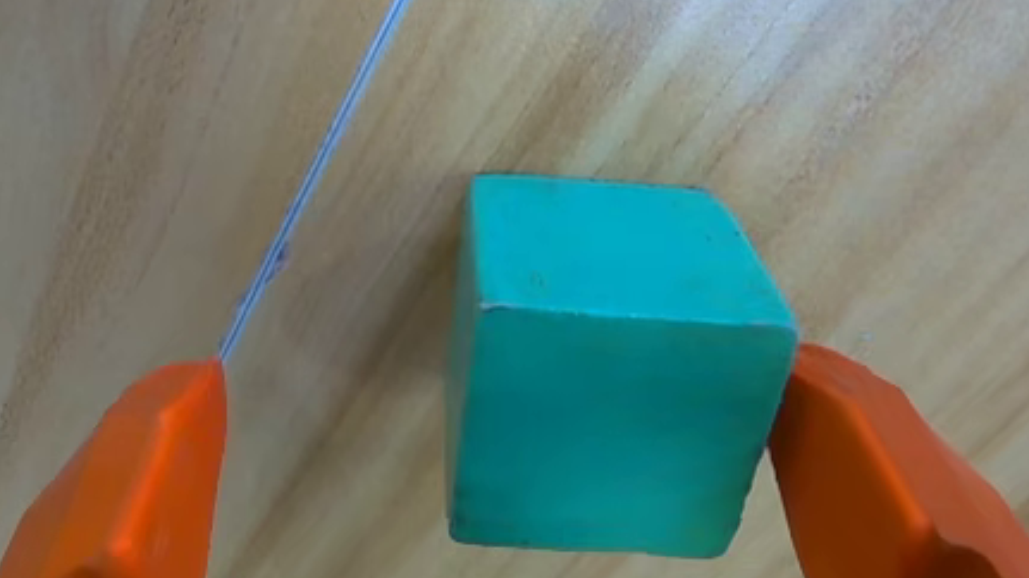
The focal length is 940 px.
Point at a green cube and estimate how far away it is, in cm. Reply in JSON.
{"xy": [624, 333], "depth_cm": 11.4}
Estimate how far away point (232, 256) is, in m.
0.154
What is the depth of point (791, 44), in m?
0.136
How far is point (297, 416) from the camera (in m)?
0.172
